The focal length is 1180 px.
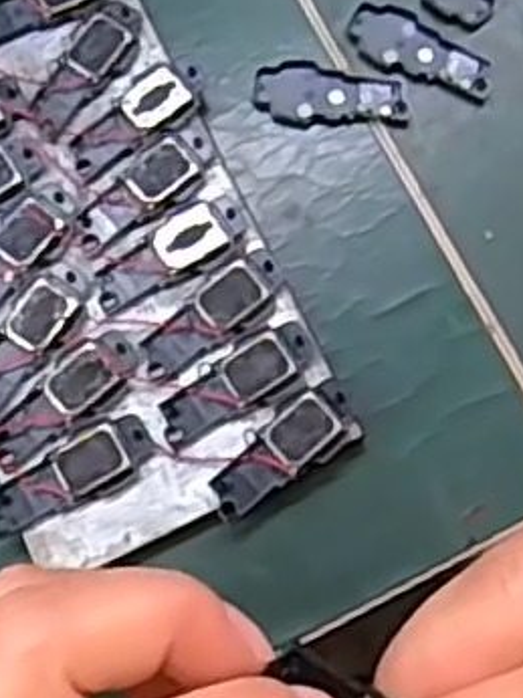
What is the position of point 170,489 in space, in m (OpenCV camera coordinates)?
(-0.021, 0.032, 0.272)

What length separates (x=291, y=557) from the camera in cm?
27.5

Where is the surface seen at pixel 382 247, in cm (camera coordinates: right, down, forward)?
(3.0, -2.5, 29.0)

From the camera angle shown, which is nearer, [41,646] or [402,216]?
[41,646]

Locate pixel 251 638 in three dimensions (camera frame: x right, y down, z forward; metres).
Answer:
(-0.002, 0.049, 0.204)

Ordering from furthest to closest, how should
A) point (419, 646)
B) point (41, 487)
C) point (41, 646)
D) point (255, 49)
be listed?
point (255, 49) > point (41, 487) > point (419, 646) > point (41, 646)

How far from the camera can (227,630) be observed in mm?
201

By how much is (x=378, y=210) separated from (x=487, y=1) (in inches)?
2.56

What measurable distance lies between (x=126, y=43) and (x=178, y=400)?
0.298 ft

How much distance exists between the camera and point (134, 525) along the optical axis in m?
0.270

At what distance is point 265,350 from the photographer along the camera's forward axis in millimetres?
274

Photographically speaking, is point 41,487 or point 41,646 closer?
point 41,646

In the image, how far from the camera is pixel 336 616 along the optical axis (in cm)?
27.2

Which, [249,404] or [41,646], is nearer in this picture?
[41,646]

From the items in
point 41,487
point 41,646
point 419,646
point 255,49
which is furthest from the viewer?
point 255,49

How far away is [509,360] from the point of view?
11.19 inches

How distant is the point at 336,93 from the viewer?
298 millimetres

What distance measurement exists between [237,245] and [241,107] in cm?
4.0

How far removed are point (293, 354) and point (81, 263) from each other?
0.055 meters

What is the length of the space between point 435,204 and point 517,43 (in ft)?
0.164

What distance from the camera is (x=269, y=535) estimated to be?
0.903 feet

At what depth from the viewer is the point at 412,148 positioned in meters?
0.296

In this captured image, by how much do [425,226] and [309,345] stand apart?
0.044 meters
